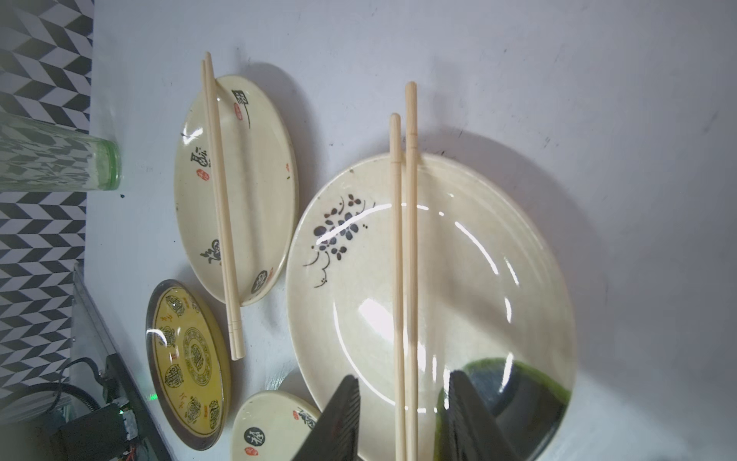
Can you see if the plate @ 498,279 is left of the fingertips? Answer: No
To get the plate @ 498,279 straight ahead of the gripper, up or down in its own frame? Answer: Up
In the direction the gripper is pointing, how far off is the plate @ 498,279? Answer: 30 mm
